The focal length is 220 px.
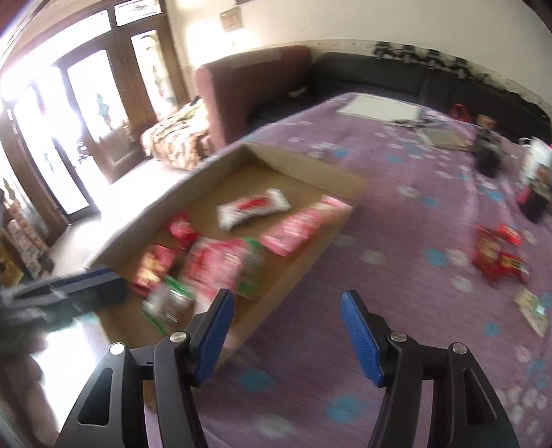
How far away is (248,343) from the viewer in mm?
165

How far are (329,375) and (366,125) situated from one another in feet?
1.54

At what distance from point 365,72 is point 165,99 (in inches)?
106.62

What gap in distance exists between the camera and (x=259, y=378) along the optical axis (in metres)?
0.14

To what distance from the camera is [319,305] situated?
183mm

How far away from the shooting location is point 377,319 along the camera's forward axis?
81 millimetres

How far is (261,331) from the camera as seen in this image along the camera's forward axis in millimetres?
172

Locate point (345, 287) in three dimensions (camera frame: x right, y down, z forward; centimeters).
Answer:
(6.3, 5.7, 19.0)

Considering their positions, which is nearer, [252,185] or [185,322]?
[185,322]

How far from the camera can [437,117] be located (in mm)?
431

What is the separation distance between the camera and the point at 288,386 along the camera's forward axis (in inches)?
5.36

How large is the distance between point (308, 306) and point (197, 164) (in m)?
1.75

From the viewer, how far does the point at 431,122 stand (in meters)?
0.41

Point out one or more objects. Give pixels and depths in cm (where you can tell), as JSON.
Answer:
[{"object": "box", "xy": [306, 254], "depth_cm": 21.7}, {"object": "pale packet", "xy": [532, 309]}, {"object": "white sheet", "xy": [378, 106], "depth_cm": 49.9}]

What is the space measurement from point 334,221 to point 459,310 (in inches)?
6.45

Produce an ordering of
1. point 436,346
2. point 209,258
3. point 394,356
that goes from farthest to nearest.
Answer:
point 209,258 → point 436,346 → point 394,356

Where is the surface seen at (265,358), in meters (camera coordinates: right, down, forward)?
(-0.009, 0.107, 0.155)

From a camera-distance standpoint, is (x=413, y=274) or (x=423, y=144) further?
(x=423, y=144)
